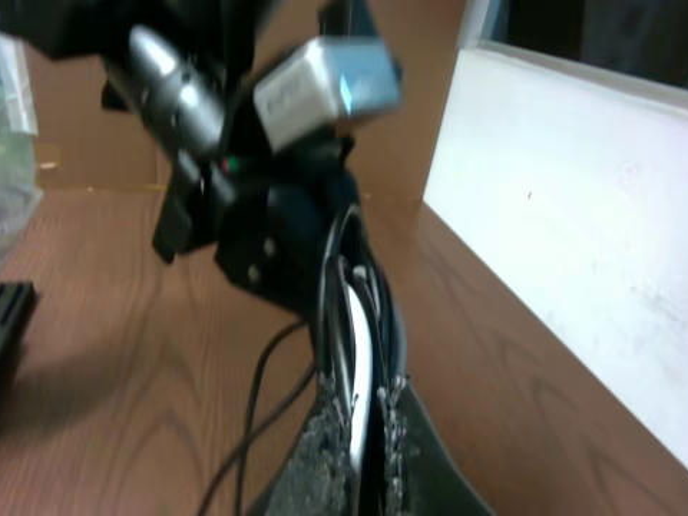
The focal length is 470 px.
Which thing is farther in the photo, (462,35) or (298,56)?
(462,35)

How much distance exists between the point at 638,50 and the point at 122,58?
78.5cm

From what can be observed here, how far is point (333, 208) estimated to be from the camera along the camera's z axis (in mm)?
212

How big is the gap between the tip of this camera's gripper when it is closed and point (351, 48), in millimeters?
122

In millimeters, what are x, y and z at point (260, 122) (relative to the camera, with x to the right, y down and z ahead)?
(-33, -54, 186)

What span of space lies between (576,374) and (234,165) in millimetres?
624

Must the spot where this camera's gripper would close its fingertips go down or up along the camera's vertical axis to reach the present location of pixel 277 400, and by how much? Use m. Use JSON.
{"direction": "down", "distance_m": 0.129}

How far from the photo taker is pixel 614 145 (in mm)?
623

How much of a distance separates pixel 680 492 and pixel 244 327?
0.549m

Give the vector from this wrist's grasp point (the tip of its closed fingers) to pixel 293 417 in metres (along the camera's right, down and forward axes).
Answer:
(-0.058, 0.143, 0.422)

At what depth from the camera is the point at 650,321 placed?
57.2 centimetres

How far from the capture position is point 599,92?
0.644 meters

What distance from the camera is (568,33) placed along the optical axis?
0.774 metres

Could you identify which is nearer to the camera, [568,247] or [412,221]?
[568,247]

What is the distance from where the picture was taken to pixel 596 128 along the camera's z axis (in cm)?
64.9

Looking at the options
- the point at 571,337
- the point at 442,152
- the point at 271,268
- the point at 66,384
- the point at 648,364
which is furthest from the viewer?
the point at 442,152

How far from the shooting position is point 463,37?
96.5 cm

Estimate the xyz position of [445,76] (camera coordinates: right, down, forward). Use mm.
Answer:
(220, -394, 1001)

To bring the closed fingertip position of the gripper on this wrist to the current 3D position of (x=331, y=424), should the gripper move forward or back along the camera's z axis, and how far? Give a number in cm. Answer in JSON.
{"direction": "back", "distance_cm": 1.7}

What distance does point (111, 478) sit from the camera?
42.7 centimetres

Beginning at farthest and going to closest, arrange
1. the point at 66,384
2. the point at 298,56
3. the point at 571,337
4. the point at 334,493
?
the point at 571,337, the point at 66,384, the point at 298,56, the point at 334,493

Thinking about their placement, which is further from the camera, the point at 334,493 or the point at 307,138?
the point at 307,138

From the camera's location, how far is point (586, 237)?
0.669 metres

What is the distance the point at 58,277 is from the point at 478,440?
60.8 centimetres

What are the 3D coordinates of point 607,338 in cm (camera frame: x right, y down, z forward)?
(36.6, 11.3, 63.3)

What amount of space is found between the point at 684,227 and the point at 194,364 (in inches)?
23.79

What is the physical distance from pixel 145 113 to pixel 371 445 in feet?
0.701
